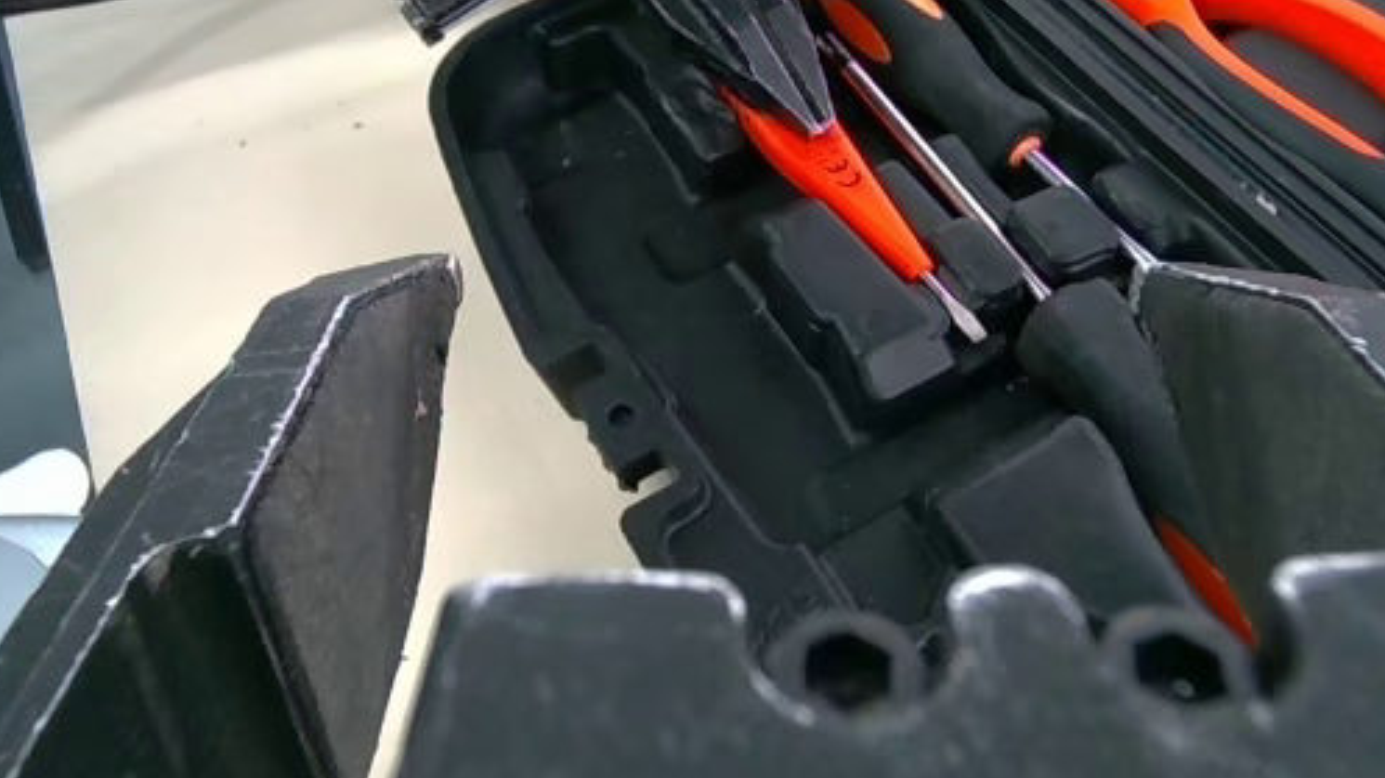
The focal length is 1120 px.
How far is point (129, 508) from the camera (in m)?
0.06
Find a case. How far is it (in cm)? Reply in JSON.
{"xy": [823, 453], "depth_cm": 21.7}
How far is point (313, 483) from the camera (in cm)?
6.7
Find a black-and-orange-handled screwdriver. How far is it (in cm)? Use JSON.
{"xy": [890, 20], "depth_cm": 27.1}
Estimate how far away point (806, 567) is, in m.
0.19
